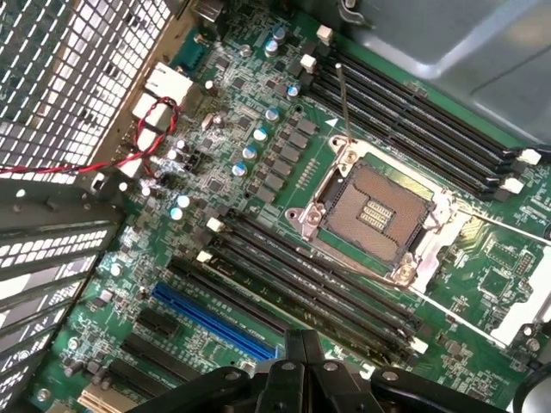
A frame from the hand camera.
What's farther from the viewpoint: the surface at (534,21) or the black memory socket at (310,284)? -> The black memory socket at (310,284)
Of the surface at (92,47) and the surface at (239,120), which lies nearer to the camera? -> The surface at (92,47)
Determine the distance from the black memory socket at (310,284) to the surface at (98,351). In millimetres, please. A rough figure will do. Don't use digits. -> One hundred fifty-one millimetres
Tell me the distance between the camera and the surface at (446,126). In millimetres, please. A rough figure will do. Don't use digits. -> Two hundred twenty-one millimetres
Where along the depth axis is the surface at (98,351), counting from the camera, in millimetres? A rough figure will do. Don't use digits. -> Two hundred twenty-nine millimetres
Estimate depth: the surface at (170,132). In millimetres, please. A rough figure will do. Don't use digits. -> Two hundred twenty-four millimetres
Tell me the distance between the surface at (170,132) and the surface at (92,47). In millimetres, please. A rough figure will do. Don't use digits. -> Eighty millimetres
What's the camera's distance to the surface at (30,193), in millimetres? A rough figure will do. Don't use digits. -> One hundred sixty-one millimetres
